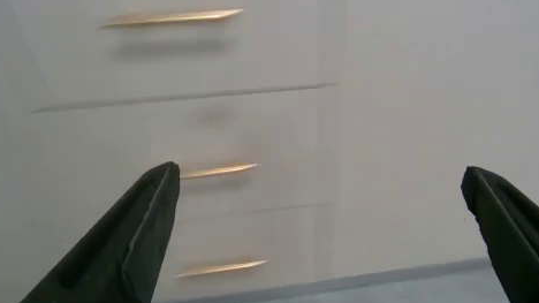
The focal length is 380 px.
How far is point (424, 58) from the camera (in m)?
0.536
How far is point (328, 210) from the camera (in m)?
0.690
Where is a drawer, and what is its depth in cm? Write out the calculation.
Pixel: (250, 51)
Endpoints: (27, 42), (317, 42)
Span in the image = 317 - 27 = 290 px
Actual span ≈ 35.8 cm
Depth = focal length * actual span / span in the image = 380 * 35.8 / 290 = 46.9 cm
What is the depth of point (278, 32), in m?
0.486
